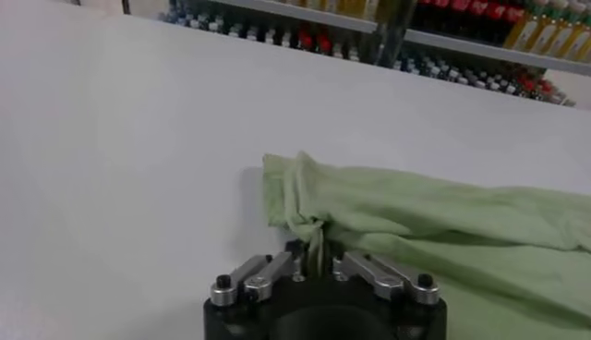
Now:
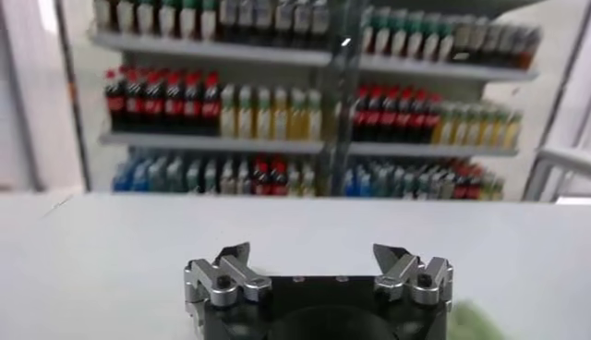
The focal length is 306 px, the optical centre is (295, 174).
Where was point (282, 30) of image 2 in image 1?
out of view
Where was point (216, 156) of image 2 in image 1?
[258, 24]
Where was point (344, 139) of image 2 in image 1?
[402, 23]
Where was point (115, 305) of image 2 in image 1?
[147, 105]
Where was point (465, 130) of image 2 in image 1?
[552, 35]
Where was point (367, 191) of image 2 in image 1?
hidden
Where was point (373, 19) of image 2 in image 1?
out of view
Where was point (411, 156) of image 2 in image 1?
[474, 56]
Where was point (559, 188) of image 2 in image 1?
out of view
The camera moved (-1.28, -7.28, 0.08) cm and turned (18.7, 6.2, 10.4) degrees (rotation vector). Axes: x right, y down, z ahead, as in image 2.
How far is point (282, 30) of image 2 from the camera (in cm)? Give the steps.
Match in image 1: out of view, so can't triangulate
Depth by eye ≈ 120.0 cm
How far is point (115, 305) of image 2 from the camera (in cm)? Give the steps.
Match in image 1: (147, 105)
Lens distortion: small
With the camera's turn undone = (147, 105) rotated by (-18.7, -6.2, -10.4) degrees = (103, 237)
Disparity in y = 237 − 305 = -68 px
Pixels from centre = 237 − 174 = 63 px
Depth = (focal length × move down − pixels from centre × move ahead) / disparity = (306 × (-7.28) − 63 × 0.08) / (-68) = (-2227.68 − 5.04) / (-68) = -2232.72 / (-68) = 32.8 cm
